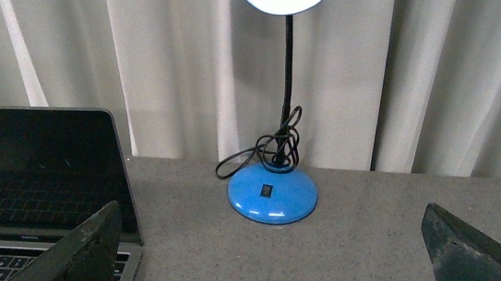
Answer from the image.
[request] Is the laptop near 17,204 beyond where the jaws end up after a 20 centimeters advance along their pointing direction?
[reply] Yes.
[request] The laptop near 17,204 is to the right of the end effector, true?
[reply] No.
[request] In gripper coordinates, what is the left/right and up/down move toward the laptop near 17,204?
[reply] Left by 27.6 centimeters, down by 23.4 centimeters.
